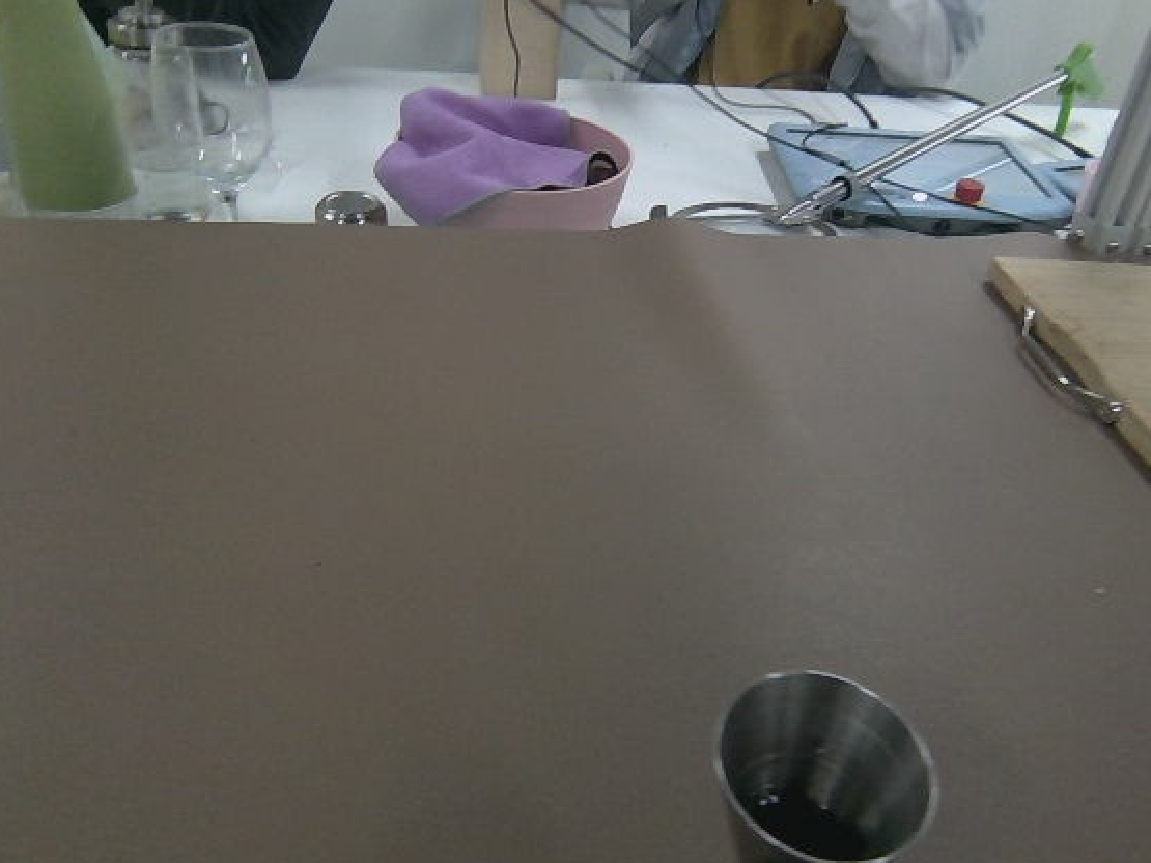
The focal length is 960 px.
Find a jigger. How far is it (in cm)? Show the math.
Pixel: (826, 791)
Endpoints: (725, 797), (938, 794)
Apparent size = sqrt((938 - 725)**2 + (797 - 794)**2) = 213 px
True size ~ 5.0 cm
Depth = focal length * true size / apparent size = 960 * 5.0 / 213 = 22.5 cm
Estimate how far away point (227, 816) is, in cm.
30.2
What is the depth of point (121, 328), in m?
0.511
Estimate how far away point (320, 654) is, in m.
0.356
